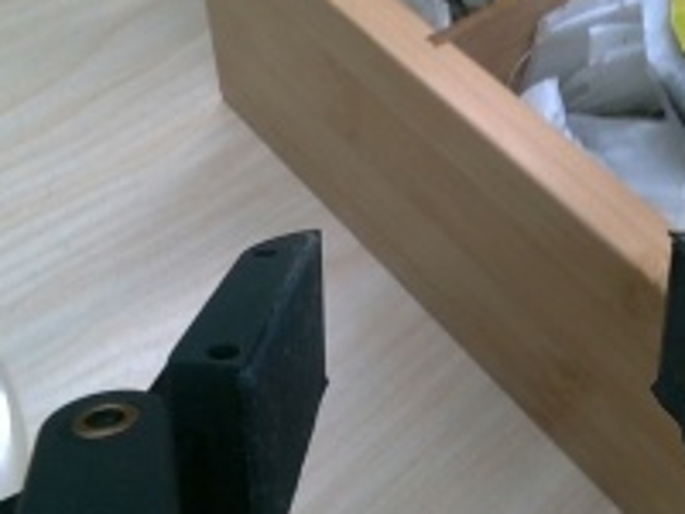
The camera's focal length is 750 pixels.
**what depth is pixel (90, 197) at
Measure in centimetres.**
22.4 cm

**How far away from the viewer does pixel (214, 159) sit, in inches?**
9.1 in

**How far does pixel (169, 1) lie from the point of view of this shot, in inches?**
10.7 in

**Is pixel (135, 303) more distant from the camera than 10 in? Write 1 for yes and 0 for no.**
0

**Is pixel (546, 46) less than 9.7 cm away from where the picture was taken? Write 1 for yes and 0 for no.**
0

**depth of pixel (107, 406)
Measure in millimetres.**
73 mm

